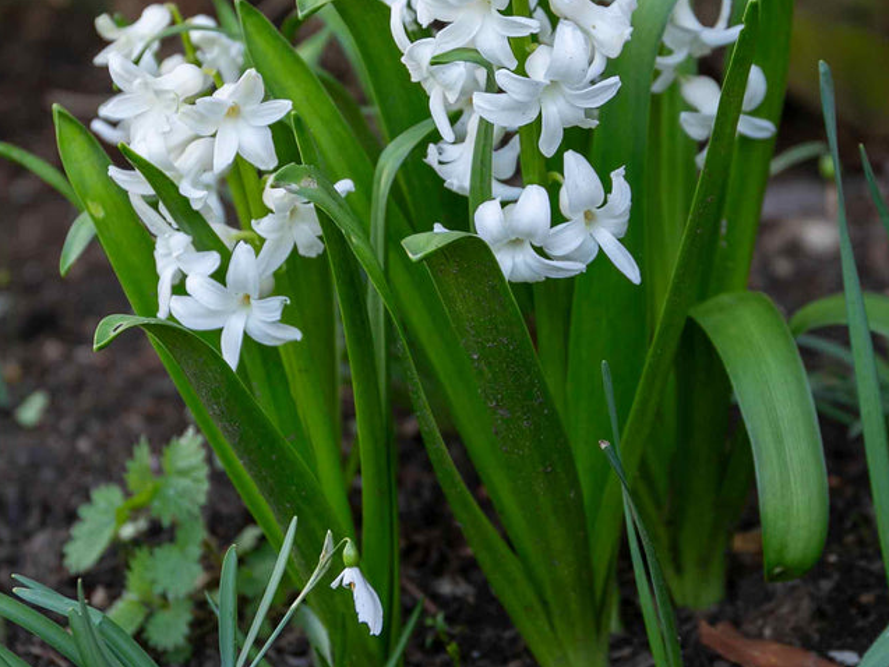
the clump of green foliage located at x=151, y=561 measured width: 41 millimetres
